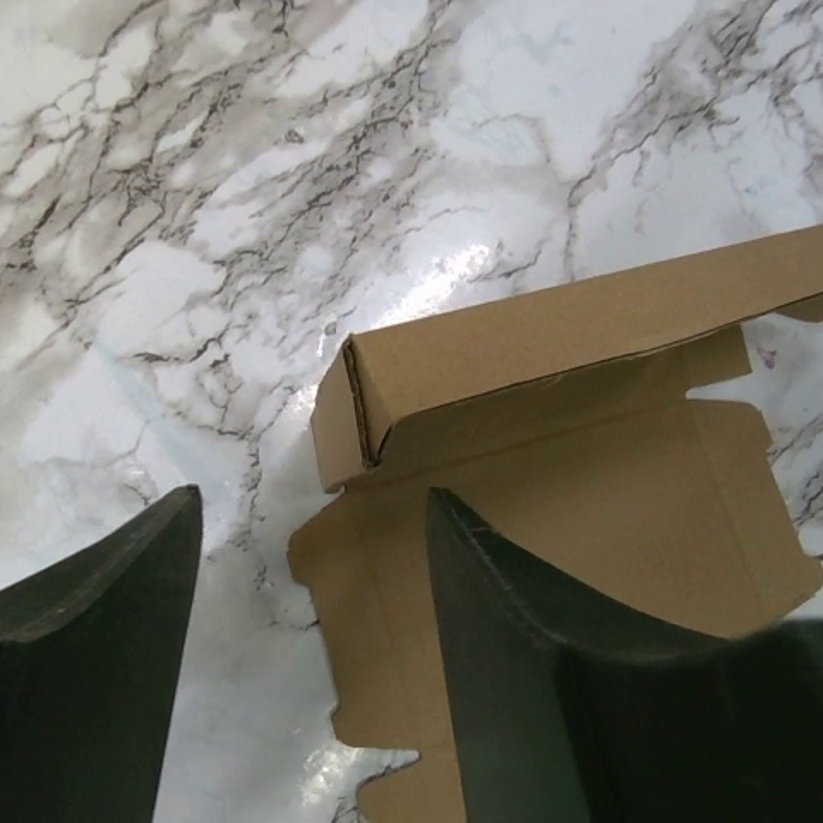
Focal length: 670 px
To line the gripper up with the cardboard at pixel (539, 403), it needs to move 7.2 centimeters right.
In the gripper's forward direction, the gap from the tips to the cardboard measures 6.5 centimeters.
